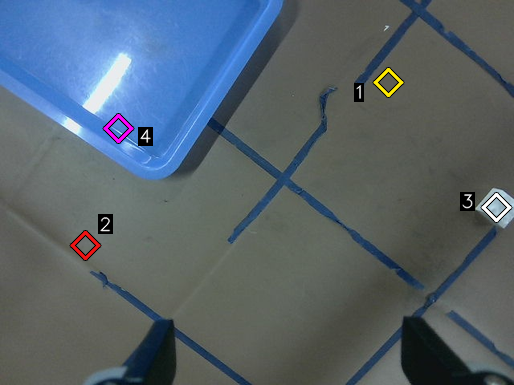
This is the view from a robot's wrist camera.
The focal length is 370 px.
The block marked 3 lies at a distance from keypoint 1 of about 18.5 cm.
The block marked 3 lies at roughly 41.7 cm from the camera.
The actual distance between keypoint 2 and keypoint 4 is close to 15.2 cm.
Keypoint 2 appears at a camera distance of 46.4 cm.
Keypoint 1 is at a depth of 42.2 cm.
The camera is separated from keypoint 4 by 44.0 cm.
